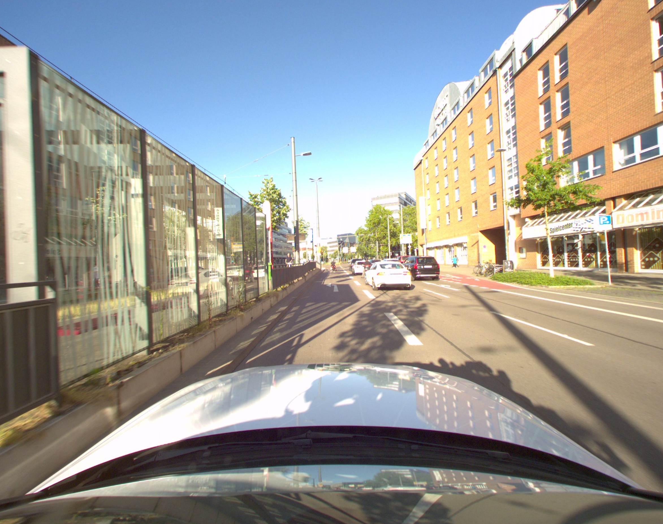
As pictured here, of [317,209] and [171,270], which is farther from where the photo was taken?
[317,209]

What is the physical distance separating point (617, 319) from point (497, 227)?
27226 mm

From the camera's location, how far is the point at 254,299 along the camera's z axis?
305 inches

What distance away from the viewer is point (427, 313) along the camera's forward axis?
25.8ft

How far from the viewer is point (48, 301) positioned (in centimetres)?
198

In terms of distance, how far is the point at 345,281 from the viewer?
1979 centimetres

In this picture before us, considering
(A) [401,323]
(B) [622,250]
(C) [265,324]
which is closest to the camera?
(C) [265,324]

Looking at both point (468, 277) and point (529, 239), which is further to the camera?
point (529, 239)

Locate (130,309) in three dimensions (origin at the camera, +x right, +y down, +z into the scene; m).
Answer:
(-2.28, 0.53, 3.07)

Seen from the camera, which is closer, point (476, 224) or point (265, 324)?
point (265, 324)

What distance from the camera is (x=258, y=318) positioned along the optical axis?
6.73 m

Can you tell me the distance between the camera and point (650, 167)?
49.5 feet

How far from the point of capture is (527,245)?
2578 cm

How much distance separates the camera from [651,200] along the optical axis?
50.0 ft

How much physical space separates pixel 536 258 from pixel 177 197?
29109 mm

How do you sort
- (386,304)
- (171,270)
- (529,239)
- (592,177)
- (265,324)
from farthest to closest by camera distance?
(529,239) > (592,177) > (386,304) > (265,324) > (171,270)

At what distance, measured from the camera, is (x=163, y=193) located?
3.69 metres

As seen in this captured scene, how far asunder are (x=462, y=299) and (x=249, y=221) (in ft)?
27.1

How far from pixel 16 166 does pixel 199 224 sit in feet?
8.45

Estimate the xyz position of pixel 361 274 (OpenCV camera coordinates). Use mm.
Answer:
(3022, 1297, 28255)

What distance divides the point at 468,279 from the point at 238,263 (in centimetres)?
1772

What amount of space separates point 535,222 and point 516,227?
298cm

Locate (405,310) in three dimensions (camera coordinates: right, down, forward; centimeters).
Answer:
(220, 144, 830)
